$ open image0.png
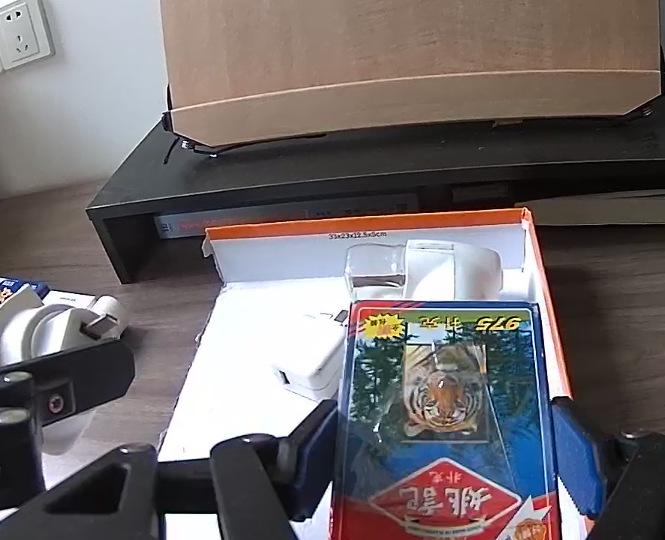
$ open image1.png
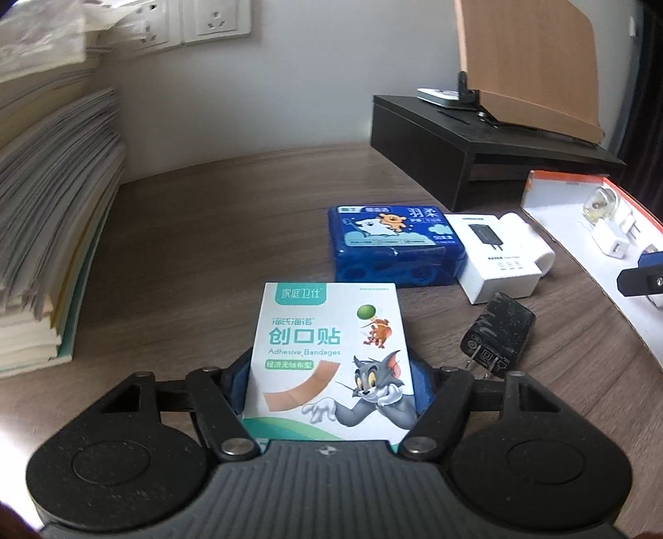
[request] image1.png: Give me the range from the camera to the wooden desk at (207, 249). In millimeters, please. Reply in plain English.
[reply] The wooden desk at (207, 249) lies at roughly 232 mm from the camera.
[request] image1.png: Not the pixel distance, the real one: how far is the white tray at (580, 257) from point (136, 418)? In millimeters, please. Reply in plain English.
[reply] The white tray at (580, 257) and point (136, 418) are 362 mm apart.
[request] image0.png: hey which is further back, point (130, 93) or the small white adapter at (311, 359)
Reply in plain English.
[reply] Comparing point (130, 93) with the small white adapter at (311, 359), the object at greater depth is point (130, 93).
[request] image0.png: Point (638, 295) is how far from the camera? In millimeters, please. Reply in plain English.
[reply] The z-distance from the camera to point (638, 295) is 332 mm.
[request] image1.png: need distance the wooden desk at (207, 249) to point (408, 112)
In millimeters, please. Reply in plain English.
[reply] Straight-line distance, the wooden desk at (207, 249) to point (408, 112): 255 mm.
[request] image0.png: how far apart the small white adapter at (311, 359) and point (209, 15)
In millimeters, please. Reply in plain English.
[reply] The vector from the small white adapter at (311, 359) to point (209, 15) has a length of 277 mm.
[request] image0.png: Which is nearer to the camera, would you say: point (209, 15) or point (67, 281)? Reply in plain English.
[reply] Of the two, point (209, 15) and point (67, 281), the one nearest the camera is point (209, 15).
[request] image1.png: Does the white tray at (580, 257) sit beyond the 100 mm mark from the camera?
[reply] yes
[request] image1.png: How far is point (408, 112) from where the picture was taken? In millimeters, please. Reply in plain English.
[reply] The distance from the camera to point (408, 112) is 299 mm.
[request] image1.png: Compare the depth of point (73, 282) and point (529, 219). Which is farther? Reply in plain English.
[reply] Out of point (73, 282) and point (529, 219), the one further from the camera is point (529, 219).
